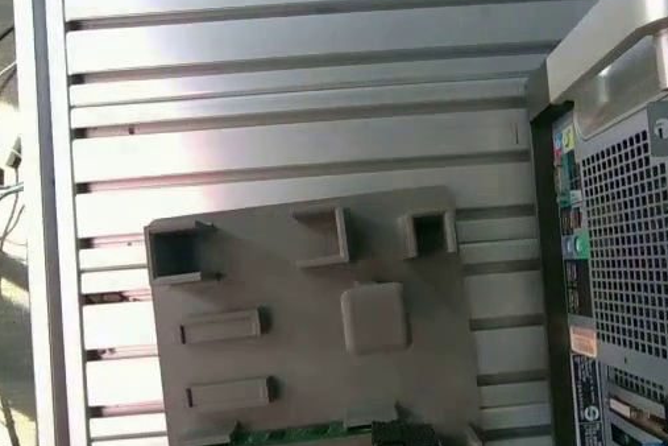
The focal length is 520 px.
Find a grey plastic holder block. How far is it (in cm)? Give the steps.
Pixel: (311, 334)
Endpoints: (161, 367), (469, 331)
Apparent span = √((469 - 161)² + (367 - 331)²) = 310 px
Physical span ≈ 21.6 cm
Distance = focal length · physical span / apparent span = 520 · 21.6 / 310 = 36.2 cm
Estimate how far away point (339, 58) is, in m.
0.379
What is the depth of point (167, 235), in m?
0.343
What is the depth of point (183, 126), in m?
0.377
